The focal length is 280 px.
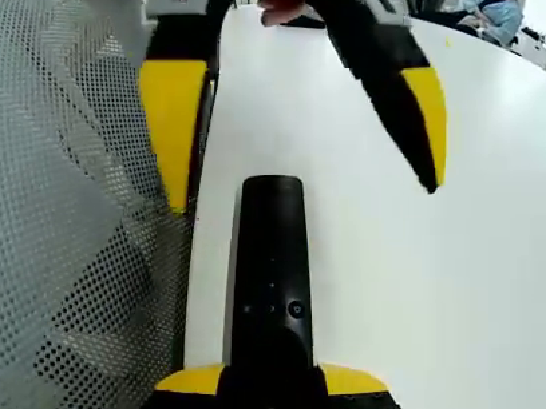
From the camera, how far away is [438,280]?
0.468ft

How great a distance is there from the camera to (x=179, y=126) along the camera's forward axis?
0.273 ft

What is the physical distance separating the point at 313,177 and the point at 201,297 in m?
0.11

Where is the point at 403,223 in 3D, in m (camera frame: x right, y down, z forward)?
(0.084, 0.011, 0.168)

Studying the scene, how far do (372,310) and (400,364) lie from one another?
0.110ft

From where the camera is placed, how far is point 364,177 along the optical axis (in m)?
0.19

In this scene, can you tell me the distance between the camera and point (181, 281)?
0.511 feet

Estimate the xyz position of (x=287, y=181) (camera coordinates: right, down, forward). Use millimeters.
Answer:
(9, -15, 177)

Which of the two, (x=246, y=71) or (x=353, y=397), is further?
(x=246, y=71)

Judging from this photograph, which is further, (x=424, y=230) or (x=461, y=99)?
(x=461, y=99)

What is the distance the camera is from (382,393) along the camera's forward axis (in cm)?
7.2

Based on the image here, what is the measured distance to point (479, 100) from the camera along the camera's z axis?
0.941 ft

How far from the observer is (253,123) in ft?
0.78

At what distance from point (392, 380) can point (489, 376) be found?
0.07 metres

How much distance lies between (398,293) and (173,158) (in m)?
0.13

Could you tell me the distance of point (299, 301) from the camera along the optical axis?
0.429ft

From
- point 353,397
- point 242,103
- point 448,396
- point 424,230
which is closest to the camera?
point 353,397

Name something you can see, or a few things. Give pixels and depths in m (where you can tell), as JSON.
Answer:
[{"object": "slim black remote control", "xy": [272, 267], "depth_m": 0.140}, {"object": "mesh", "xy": [6, 226]}, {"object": "white table", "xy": [489, 318], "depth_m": 0.123}]
